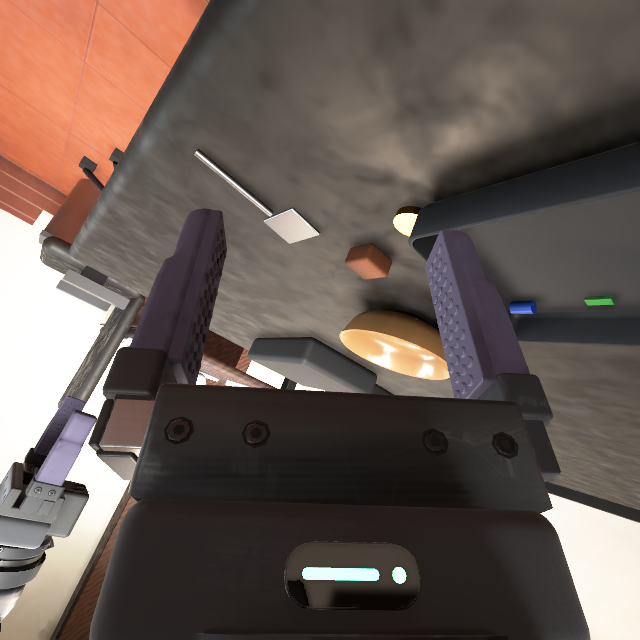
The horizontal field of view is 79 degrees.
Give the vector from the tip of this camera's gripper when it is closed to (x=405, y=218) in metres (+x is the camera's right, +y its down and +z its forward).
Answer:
(0.056, -0.044, 0.140)

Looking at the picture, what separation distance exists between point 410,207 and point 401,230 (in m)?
0.023

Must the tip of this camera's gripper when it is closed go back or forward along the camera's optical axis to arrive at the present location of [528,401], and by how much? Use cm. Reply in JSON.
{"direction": "back", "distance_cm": 4.2}

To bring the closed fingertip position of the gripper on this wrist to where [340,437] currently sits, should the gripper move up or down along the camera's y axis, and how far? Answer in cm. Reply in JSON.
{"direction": "down", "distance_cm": 4.7}

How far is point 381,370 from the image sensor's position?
2.400 feet

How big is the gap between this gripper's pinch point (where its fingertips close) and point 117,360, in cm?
7.5

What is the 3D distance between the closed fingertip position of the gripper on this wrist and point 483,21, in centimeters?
10.9

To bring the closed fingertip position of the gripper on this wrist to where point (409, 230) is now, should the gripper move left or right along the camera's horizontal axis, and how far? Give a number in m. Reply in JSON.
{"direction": "right", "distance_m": 0.062}

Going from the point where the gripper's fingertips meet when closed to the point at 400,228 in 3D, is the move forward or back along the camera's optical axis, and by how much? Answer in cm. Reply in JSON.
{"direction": "forward", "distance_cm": 15.3}

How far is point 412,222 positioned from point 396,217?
0.46 inches

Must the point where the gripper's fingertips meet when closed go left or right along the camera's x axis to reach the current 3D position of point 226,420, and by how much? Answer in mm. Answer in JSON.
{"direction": "left", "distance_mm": 20}

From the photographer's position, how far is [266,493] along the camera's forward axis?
0.197ft

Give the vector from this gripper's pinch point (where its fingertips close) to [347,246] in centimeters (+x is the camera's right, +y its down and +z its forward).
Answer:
(2.1, -4.0, 22.0)

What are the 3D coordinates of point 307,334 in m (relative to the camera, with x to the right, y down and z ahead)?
(-0.023, 0.026, 0.695)

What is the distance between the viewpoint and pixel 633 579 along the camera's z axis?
162.5cm

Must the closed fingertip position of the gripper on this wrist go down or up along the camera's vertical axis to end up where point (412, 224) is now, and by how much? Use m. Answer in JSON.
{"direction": "up", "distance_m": 0.041}

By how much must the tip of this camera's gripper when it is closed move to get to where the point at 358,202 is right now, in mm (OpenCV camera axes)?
(25, -60, 154)

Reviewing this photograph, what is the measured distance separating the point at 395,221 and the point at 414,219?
0.015 metres

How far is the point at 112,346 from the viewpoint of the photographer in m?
1.871

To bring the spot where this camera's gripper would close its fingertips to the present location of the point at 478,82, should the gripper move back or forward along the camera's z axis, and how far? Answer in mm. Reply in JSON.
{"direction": "forward", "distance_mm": 42}
